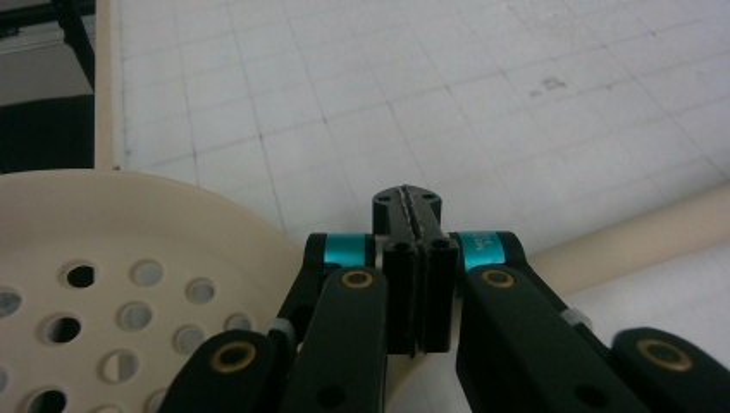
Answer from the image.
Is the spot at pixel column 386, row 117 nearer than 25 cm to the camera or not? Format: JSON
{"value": true}
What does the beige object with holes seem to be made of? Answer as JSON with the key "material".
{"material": "plastic"}
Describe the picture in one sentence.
A closed black gripper points out over a white gridded surface, with a beige perforated object on the left and a long beige rod-like piece on the right.
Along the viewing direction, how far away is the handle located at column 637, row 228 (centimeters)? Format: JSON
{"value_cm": 10.9}
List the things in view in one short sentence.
There is a black gripper with teal parts, a beige rounded object with holes, a beige rod-like piece and a white surface with grid lines.
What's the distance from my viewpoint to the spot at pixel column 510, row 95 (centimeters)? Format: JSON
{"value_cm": 13.8}
